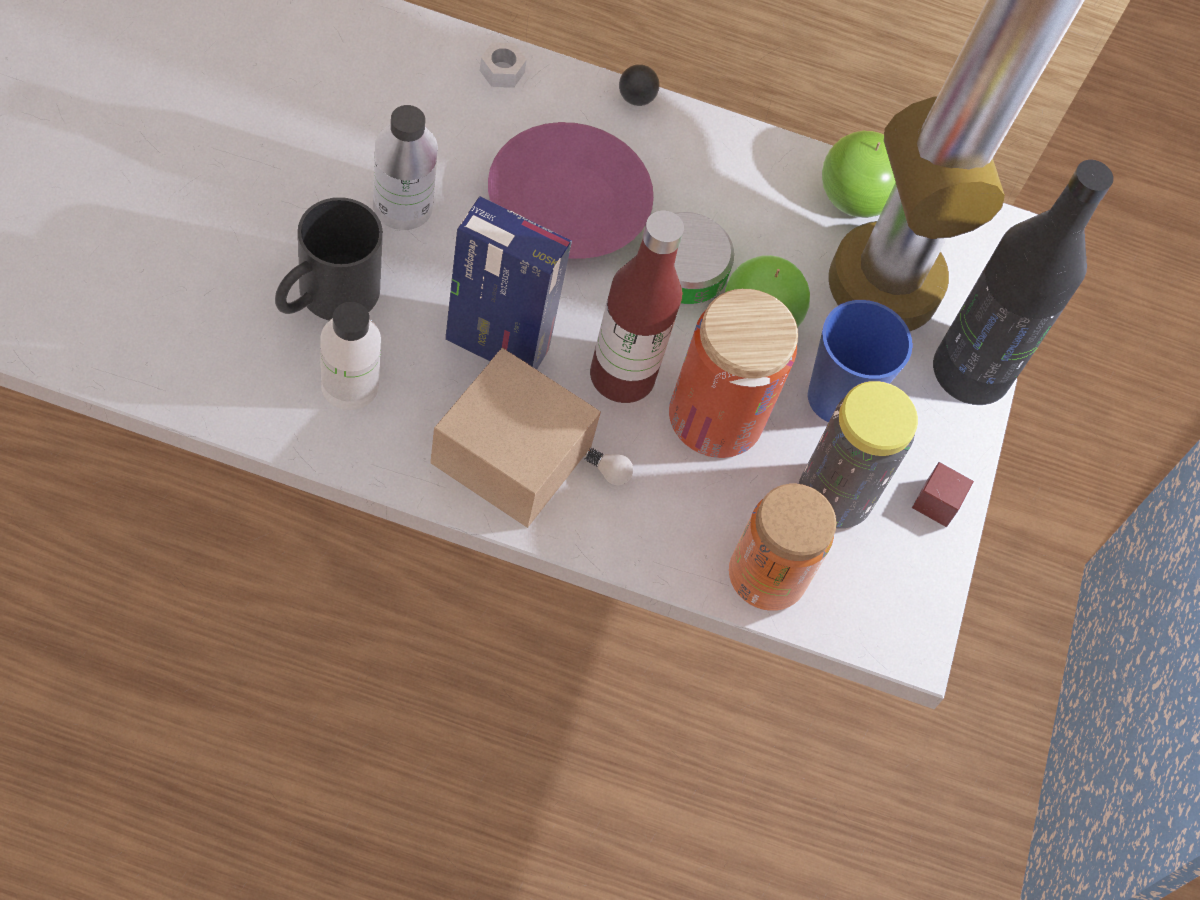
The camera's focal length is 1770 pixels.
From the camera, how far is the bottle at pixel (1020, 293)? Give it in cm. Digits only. 147
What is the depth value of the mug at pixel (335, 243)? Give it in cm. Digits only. 159
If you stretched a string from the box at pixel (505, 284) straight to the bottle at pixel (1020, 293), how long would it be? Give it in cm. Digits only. 43
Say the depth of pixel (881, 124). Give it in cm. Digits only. 206
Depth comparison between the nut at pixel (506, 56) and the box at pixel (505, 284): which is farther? nut
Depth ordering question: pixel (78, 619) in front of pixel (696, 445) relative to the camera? No.
